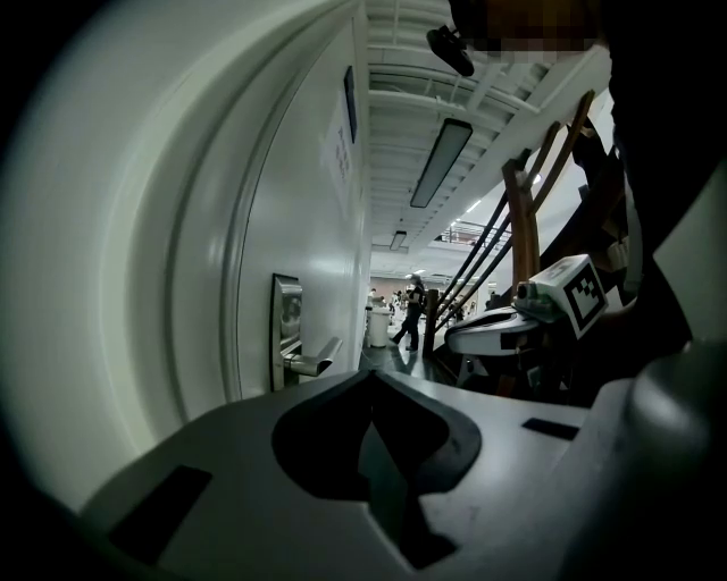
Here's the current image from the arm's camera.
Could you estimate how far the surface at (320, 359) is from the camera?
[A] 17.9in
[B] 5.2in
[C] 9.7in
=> [C] 9.7in
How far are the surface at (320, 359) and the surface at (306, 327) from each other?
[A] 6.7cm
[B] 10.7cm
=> [B] 10.7cm
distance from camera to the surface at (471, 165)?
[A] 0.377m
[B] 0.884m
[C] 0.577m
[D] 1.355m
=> [D] 1.355m
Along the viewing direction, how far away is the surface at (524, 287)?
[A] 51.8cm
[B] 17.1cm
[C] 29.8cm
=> [B] 17.1cm
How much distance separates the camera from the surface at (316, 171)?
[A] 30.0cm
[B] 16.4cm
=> [A] 30.0cm
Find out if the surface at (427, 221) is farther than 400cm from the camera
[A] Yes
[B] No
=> [B] No
